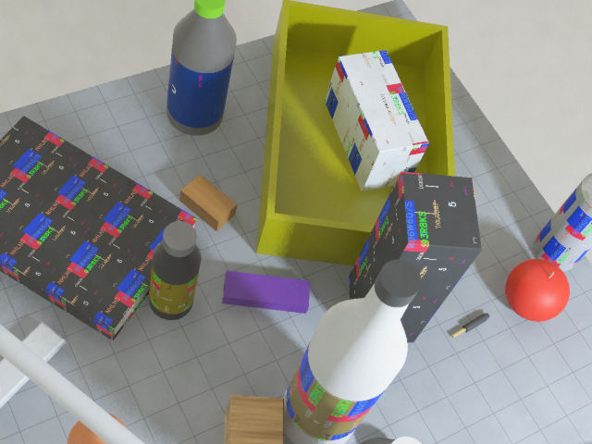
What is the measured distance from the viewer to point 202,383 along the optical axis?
2.935ft

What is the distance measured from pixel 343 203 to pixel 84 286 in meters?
0.303

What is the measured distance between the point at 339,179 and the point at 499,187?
0.640 feet

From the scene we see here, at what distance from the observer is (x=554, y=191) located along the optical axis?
7.216 ft

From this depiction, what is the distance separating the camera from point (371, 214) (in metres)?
1.025

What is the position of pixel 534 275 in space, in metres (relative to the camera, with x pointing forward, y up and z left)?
(0.955, -0.056, -0.249)

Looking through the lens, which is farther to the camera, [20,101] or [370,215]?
[20,101]

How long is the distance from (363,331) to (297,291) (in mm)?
259

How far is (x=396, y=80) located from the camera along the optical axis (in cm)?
102.3

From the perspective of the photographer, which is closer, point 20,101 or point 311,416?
point 311,416

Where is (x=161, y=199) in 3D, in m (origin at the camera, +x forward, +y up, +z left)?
(0.960, 0.024, 0.141)

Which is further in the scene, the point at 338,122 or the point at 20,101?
the point at 20,101

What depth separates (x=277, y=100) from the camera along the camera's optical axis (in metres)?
0.991

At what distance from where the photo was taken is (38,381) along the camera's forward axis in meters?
0.670

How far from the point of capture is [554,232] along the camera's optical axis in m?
0.989

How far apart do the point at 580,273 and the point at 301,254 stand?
325mm

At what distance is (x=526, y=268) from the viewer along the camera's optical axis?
3.161ft

